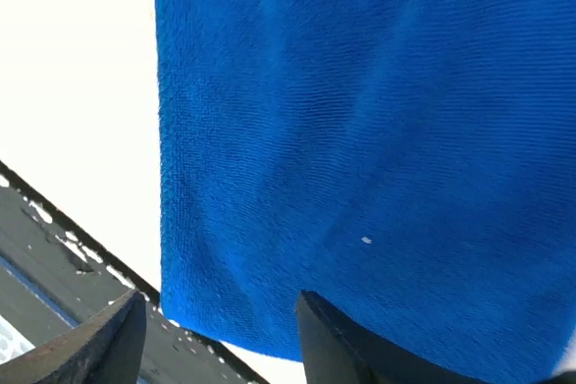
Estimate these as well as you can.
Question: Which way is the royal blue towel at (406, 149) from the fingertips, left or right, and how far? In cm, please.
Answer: right 5.7 cm

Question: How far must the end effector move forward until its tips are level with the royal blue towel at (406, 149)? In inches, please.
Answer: 1.0 in

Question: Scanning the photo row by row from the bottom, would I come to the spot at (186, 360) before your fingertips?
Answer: yes

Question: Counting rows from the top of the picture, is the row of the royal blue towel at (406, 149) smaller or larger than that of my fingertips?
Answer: smaller

